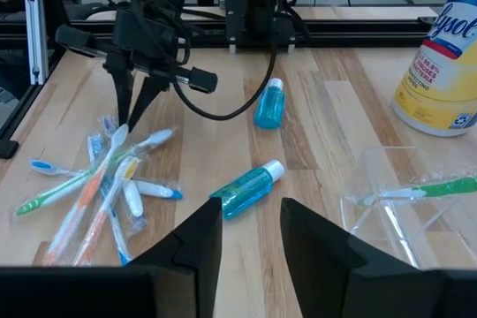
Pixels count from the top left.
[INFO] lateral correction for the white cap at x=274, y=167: right
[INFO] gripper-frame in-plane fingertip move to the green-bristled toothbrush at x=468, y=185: right by 178 mm and down by 40 mm
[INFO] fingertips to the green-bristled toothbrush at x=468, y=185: 210 mm
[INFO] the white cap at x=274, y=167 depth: 327 mm
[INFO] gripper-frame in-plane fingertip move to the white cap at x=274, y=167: right by 46 mm and down by 68 mm
